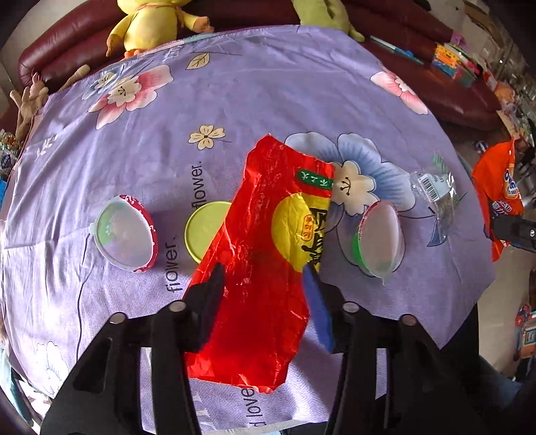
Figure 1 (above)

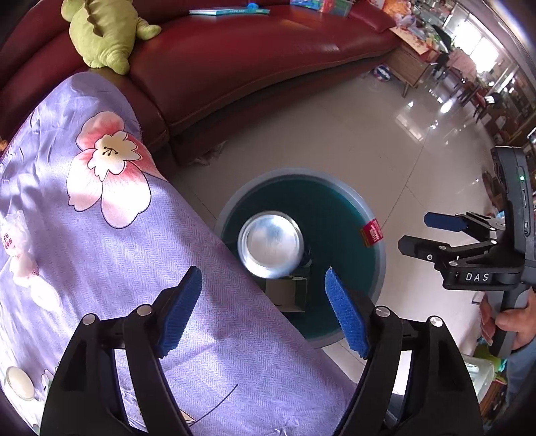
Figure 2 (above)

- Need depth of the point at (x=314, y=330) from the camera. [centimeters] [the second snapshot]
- ~24.1 centimetres
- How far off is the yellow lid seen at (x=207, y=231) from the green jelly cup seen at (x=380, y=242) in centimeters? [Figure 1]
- ~14.1 centimetres
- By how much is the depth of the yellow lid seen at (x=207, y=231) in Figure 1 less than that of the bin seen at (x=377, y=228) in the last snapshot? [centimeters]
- 10.3 centimetres
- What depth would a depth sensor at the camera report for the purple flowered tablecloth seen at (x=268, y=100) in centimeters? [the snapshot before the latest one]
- ~24.1 centimetres
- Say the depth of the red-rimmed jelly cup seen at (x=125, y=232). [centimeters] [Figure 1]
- ~14.5 centimetres
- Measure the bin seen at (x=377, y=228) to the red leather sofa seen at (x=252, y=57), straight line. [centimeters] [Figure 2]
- ~51.2 centimetres
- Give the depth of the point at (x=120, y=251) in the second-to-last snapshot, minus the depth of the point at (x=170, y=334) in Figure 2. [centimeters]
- 7.4 centimetres
